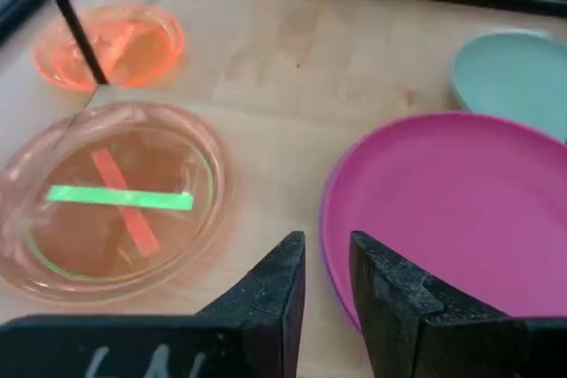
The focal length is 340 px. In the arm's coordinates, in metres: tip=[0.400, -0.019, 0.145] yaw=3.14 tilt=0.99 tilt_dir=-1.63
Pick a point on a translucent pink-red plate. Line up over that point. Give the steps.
Translucent pink-red plate: pixel (106, 205)
Where the gripper would land: (303, 335)
Offset right in the image ≈ -0.133 m
Offset up in the image ≈ 0.080 m
Image right, in the arm's axes = (cos(yaw), sin(yaw)) = (cos(3.14), sin(3.14)) = (-1.000, 0.002)
Image up, in the arm's axes = (-sin(yaw), cos(yaw)) = (-0.002, -1.000)
Move = offset right × image right + offset up × image up = -0.133 × (-1.000, 0.002) + 0.080 × (-0.002, -1.000) = (0.133, -0.080) m
Target = tip + move = (0.400, -0.019) + (0.133, -0.080) = (0.533, -0.099) m
Length of the move = √(0.133² + (-0.080)²) = 0.155 m
Lined up to begin with (within 0.02 m)? 0.155 ≥ 0.02, so no
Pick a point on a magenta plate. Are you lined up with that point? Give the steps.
Magenta plate: pixel (484, 231)
Where the gripper would land: (303, 335)
Offset right in the image ≈ 0.121 m
Offset up in the image ≈ 0.062 m
Image right, in the arm's axes = (cos(yaw), sin(yaw)) = (cos(3.14), sin(3.14)) = (-1.000, 0.002)
Image up, in the arm's axes = (-sin(yaw), cos(yaw)) = (-0.002, -1.000)
Move = offset right × image right + offset up × image up = 0.121 × (-1.000, 0.002) + 0.062 × (-0.002, -1.000) = (-0.121, -0.062) m
Target = tip + move = (0.400, -0.019) + (-0.121, -0.062) = (0.279, -0.081) m
Length of the move = √((-0.121)² + (-0.062)²) = 0.136 m
Lined up (within 0.02 m)? 0.136 ≥ 0.02, so no
